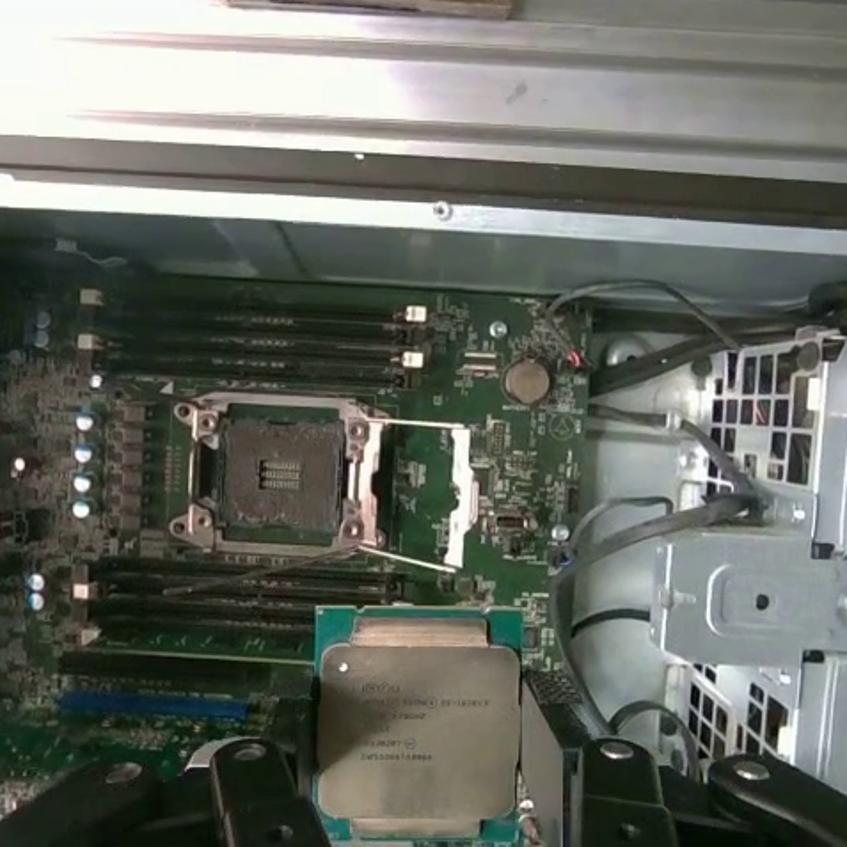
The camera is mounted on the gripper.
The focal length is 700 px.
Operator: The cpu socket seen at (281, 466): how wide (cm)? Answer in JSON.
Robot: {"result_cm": 8.7}
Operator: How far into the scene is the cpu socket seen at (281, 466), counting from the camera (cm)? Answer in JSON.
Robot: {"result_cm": 33.4}
